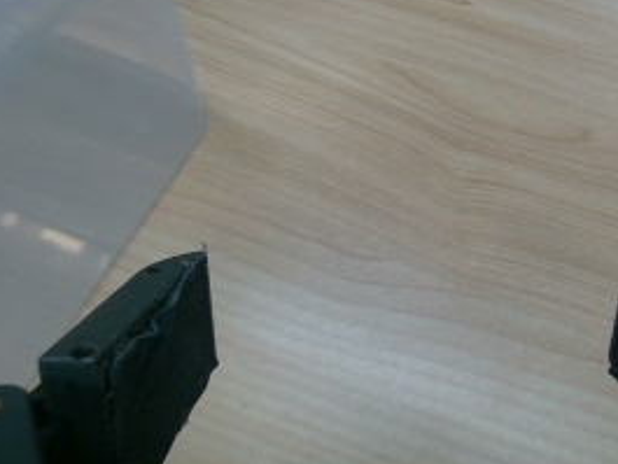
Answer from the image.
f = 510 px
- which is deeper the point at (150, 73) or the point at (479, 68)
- The point at (479, 68)
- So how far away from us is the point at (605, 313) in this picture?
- 18.2 cm
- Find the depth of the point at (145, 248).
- 20.2 cm
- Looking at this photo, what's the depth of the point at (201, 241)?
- 20.2 cm
